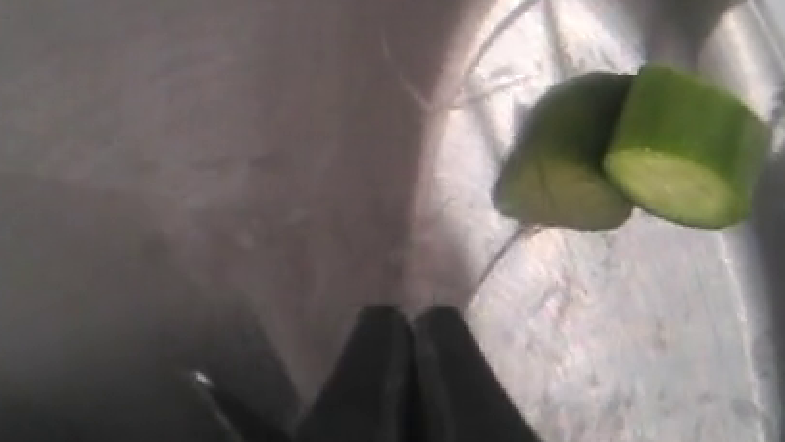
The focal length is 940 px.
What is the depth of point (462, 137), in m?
0.173
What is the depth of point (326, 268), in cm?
15.0
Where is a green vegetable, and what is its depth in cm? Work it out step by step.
Location: (685, 152)
Edge pixels: (618, 124), (757, 176)
Size in the image = sqrt((757 - 618)^2 + (176 - 124)^2) = 148 px
Real size ≈ 2.7 cm
Distance from the camera = focal length * real size / size in the image = 940 * 2.7 / 148 = 17.1 cm
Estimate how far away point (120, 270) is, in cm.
12.9
